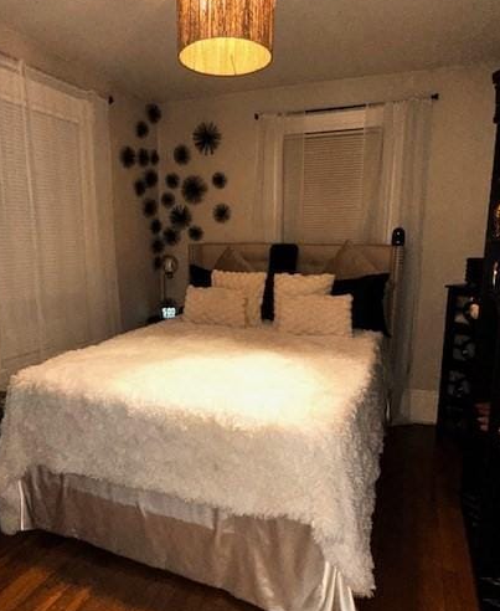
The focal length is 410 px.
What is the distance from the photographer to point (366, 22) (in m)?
2.24

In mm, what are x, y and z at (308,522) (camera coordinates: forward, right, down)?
(1420, 192, 718)

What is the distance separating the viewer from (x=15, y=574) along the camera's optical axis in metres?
1.78

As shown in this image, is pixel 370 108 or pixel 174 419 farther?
pixel 370 108

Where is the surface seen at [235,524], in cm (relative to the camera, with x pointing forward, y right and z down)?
(158, -6, 81)

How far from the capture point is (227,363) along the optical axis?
2.02 metres

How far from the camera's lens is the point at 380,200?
3.11 metres

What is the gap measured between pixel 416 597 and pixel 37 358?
2.35 metres

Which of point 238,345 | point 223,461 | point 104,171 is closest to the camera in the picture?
point 223,461

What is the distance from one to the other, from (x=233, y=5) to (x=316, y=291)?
1.86 metres

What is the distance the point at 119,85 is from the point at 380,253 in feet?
8.02

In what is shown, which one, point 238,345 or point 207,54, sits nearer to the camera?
point 207,54

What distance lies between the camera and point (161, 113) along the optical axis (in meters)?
3.60

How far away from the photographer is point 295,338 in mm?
2553

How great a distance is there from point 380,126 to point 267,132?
883 millimetres

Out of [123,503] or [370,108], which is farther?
[370,108]

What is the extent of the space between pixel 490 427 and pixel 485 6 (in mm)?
2085

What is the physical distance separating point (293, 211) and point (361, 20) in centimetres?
144

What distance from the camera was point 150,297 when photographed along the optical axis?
3.82 m

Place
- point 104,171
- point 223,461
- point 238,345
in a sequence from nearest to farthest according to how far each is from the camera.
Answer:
1. point 223,461
2. point 238,345
3. point 104,171

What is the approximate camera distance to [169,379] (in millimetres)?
1771

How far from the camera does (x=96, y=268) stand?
296cm

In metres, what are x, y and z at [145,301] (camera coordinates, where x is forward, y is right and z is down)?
(3.75, -0.97, -0.05)
